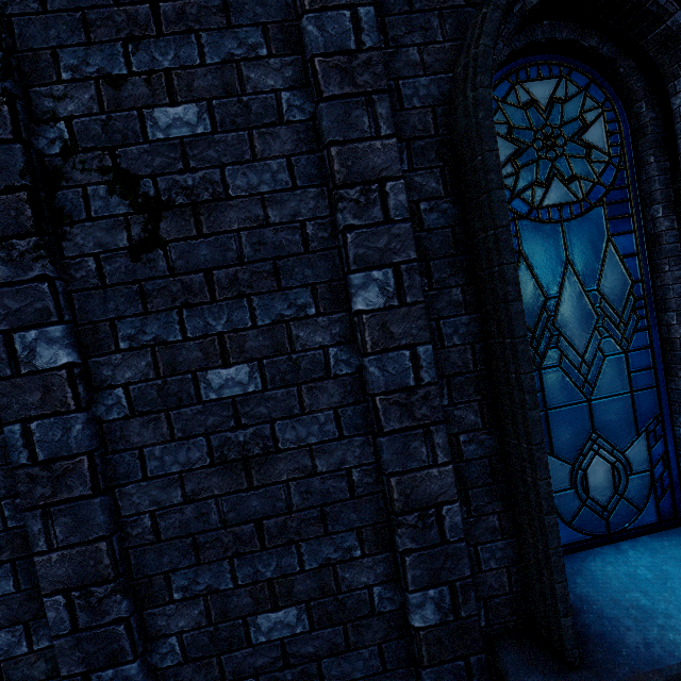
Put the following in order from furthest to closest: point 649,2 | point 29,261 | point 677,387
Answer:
point 677,387 → point 649,2 → point 29,261

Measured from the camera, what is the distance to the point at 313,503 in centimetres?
205

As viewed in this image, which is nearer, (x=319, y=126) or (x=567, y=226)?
(x=319, y=126)

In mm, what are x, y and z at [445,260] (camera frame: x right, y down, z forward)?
(638, -489, 2072)

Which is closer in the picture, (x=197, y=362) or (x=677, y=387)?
(x=197, y=362)

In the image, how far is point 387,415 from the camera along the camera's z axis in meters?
2.00

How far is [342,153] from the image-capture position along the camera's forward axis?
1935mm

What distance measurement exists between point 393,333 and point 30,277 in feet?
6.55

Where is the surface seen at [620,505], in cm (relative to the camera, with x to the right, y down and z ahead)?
(219, 129, 266)

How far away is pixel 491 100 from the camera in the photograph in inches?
70.1

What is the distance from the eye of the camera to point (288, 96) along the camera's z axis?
77.4 inches

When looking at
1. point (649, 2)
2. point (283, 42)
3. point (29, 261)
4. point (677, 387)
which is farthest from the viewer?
point (677, 387)

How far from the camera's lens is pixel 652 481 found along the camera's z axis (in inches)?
105

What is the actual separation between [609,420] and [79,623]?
3726mm

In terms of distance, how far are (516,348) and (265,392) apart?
1.43 meters

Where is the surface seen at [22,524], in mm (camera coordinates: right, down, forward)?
(-1790, 1034, 1919)

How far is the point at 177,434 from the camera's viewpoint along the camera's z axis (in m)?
1.97

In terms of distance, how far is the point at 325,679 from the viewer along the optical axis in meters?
2.09

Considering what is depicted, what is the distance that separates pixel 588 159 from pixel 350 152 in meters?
1.92

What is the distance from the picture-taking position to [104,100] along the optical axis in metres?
1.88

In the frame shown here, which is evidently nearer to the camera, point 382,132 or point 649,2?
point 382,132

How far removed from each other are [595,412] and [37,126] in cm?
407

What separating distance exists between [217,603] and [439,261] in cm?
244
